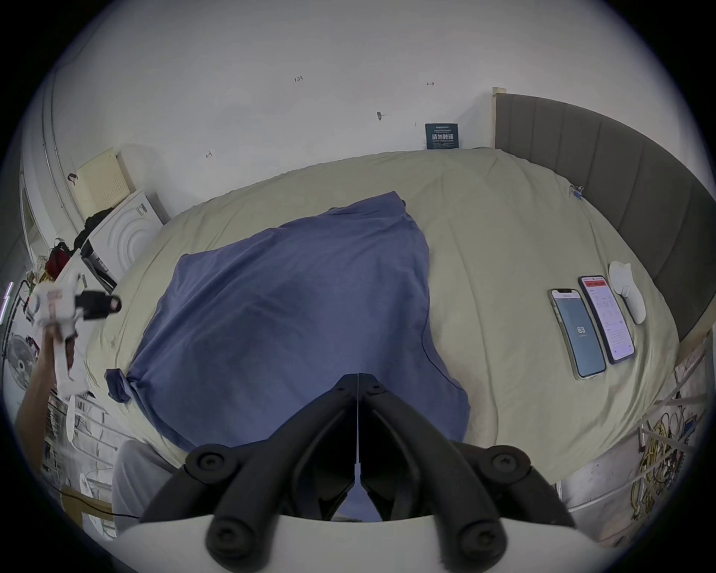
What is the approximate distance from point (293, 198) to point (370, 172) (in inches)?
10.65

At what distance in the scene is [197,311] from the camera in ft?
1.10

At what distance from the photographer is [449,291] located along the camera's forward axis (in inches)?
11.00

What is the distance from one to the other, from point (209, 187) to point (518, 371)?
5.216 ft

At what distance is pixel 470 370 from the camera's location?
0.20 meters

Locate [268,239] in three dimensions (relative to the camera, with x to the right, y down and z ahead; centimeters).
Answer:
(-19.4, -10.1, 42.3)

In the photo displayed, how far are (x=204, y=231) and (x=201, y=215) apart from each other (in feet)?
0.98

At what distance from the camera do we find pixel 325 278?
330mm

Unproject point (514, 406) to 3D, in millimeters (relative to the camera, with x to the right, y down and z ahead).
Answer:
(168, 129, 162)

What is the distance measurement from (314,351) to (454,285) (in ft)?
0.70

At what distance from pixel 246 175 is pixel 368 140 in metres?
0.71

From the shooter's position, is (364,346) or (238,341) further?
(238,341)

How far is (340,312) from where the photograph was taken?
0.935 feet

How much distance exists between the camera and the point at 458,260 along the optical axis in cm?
31.2

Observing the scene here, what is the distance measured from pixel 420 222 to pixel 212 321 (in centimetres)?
43.2

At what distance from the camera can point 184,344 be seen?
0.29m

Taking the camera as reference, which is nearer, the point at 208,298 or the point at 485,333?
the point at 485,333

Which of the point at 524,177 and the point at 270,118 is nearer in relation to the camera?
the point at 524,177

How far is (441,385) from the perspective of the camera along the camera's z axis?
0.20 m

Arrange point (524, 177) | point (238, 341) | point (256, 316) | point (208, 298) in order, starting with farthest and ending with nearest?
point (524, 177) > point (208, 298) > point (256, 316) > point (238, 341)

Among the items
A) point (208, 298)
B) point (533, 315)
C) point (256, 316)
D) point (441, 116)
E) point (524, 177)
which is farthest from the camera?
point (441, 116)

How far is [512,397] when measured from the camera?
0.17 metres

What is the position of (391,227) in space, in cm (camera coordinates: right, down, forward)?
(6.0, -10.8, 37.3)
